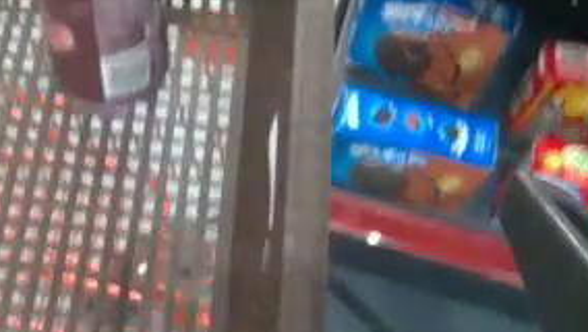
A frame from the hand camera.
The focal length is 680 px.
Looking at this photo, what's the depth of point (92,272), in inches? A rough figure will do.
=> around 12 inches
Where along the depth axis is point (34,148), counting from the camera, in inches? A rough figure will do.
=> around 13 inches
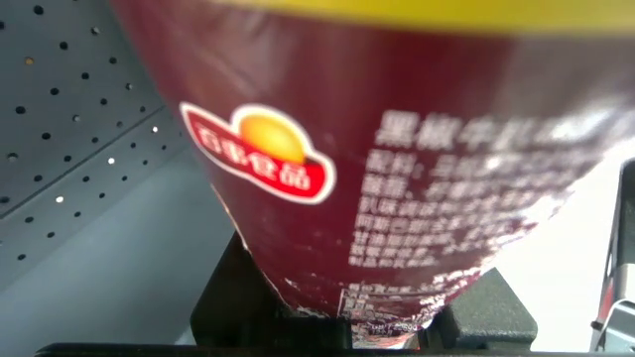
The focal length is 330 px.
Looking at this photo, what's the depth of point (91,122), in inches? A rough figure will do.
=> around 10 inches
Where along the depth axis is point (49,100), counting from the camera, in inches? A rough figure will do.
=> around 9 inches
